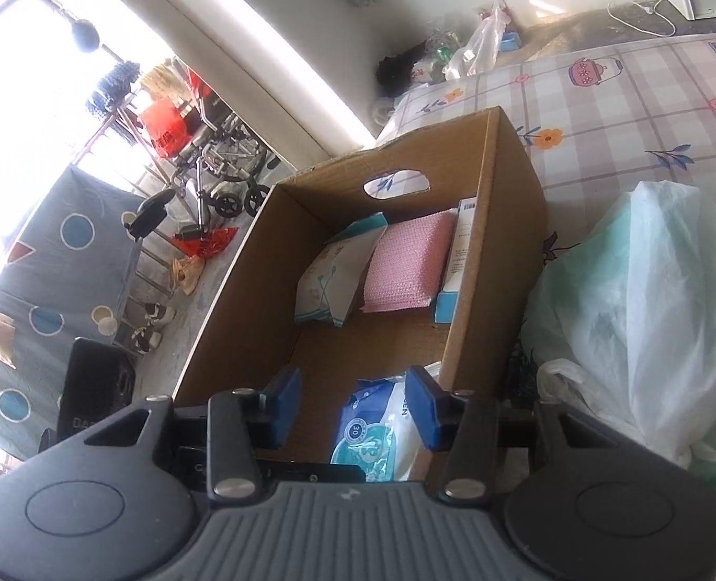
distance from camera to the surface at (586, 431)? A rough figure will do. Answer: 0.07 m
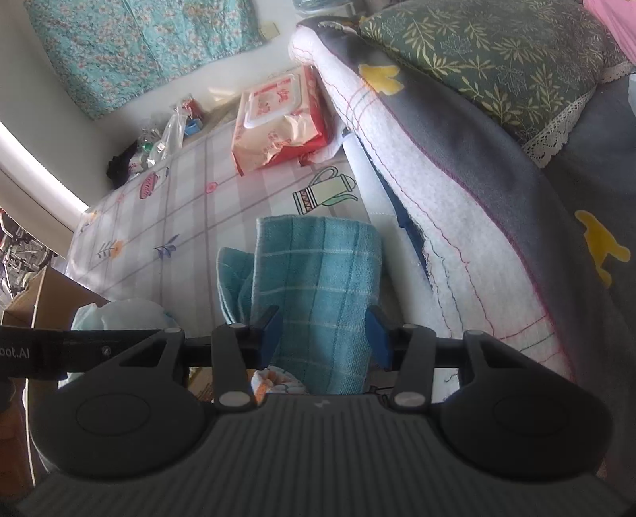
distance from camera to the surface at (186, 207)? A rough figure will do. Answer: 0.39 m
